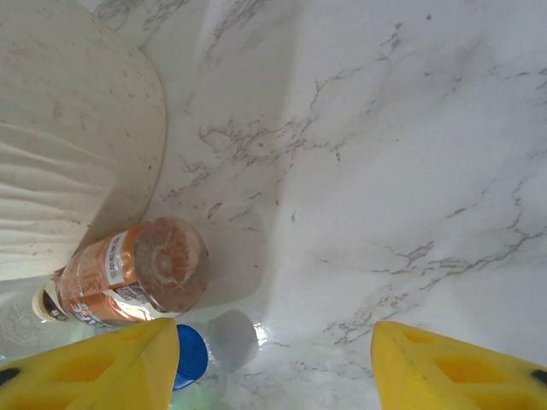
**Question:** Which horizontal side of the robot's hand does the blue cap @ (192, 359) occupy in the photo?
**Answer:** left

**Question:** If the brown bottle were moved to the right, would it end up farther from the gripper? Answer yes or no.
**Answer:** no

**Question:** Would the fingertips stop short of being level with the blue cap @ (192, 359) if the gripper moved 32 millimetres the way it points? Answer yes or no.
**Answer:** yes

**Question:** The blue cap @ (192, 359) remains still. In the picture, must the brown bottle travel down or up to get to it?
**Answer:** down

